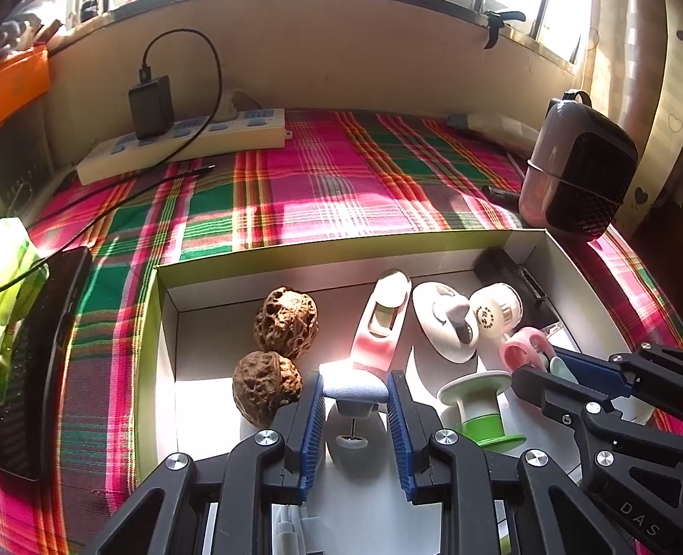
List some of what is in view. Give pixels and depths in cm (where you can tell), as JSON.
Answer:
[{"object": "white USB cable", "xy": [302, 543]}, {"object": "power strip", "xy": [237, 140], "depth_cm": 27.2}, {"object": "green-and-white spool", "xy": [482, 411], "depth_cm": 9.9}, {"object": "small grey-blue cap", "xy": [354, 390], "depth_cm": 10.2}, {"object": "pink clip", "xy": [380, 323], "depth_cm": 12.8}]

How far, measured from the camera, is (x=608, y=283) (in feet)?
0.686

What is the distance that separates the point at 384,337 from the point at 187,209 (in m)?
0.180

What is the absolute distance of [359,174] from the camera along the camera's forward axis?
0.263m

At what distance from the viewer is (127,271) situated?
6.39 inches

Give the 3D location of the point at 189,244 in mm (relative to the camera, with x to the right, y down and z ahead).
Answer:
(-102, -23, 182)

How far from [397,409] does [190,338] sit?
0.105 metres

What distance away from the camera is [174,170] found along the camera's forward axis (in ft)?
0.837

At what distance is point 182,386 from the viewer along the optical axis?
118 millimetres

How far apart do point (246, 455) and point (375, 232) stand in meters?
0.166

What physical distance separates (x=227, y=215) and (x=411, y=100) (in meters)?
0.372

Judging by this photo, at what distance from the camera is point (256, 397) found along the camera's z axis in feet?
0.328

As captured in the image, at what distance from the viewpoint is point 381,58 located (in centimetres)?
35.4

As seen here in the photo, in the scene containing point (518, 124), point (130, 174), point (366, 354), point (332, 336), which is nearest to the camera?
point (366, 354)

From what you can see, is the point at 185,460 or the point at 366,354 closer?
the point at 185,460

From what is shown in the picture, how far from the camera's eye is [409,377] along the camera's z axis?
0.133 metres

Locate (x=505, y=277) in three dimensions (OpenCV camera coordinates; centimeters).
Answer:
(9.7, -0.2, 15.9)

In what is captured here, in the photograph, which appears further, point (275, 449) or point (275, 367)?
point (275, 367)
